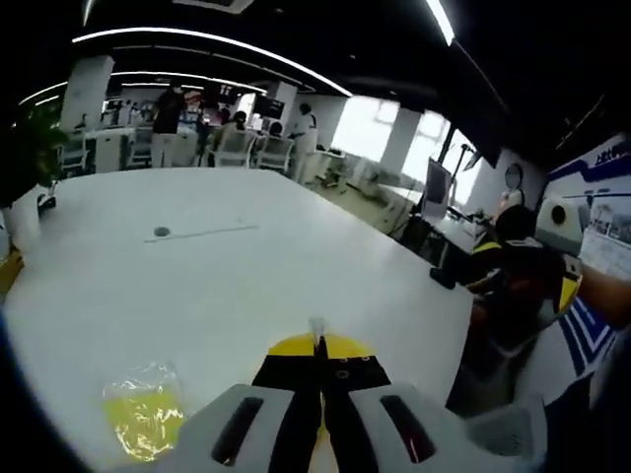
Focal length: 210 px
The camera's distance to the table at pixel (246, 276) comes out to 36 centimetres.
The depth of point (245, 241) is 45 centimetres.
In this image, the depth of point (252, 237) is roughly 48 centimetres.
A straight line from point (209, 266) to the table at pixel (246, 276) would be 7 centimetres long.
